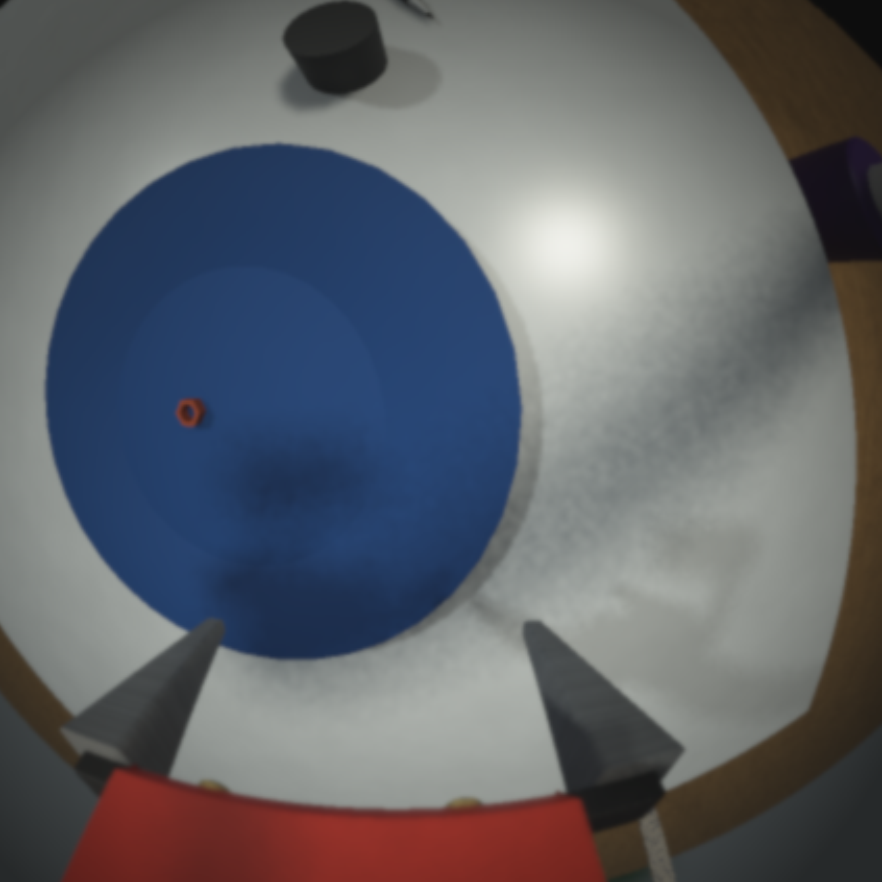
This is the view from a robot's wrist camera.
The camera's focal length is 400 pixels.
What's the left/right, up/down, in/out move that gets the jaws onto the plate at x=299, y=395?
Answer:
left by 4 centimeters, up by 5 centimeters, forward by 10 centimeters
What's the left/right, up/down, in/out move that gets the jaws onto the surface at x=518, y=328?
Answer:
right by 6 centimeters, up by 8 centimeters, forward by 9 centimeters
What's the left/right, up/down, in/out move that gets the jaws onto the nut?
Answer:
left by 10 centimeters, up by 4 centimeters, forward by 10 centimeters
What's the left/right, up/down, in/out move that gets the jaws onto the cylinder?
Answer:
left by 2 centimeters, up by 20 centimeters, forward by 7 centimeters
